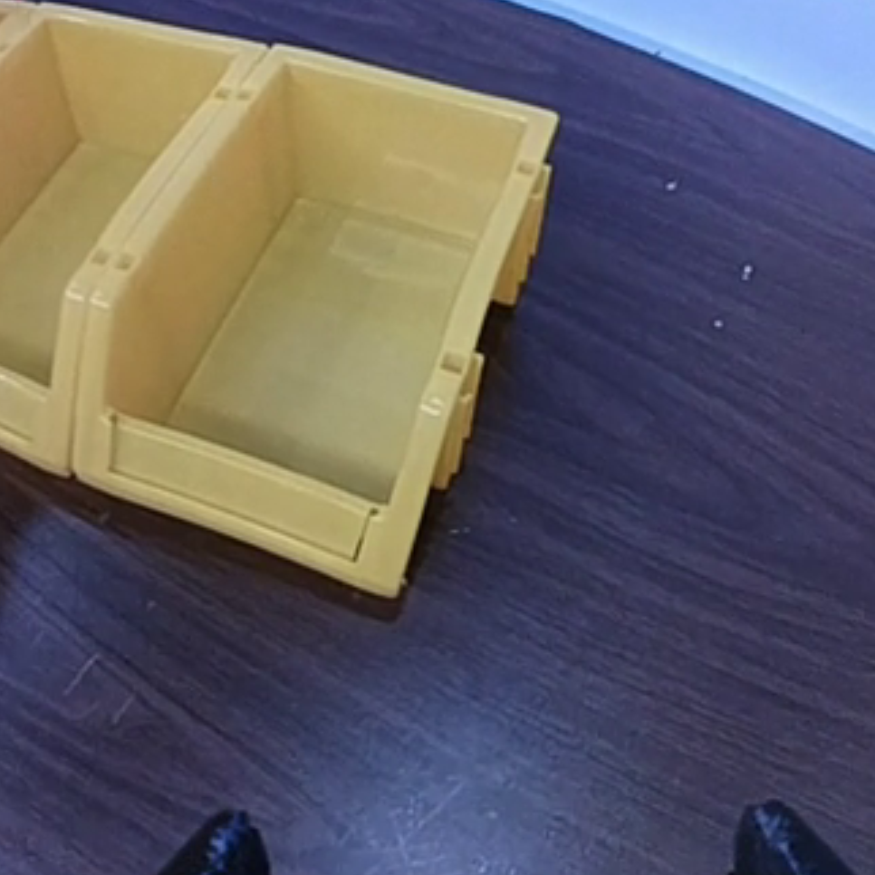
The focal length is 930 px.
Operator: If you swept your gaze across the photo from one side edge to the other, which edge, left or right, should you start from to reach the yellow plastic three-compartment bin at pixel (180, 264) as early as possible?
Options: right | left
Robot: left
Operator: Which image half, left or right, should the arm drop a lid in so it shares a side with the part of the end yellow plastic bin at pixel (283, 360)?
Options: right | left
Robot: left
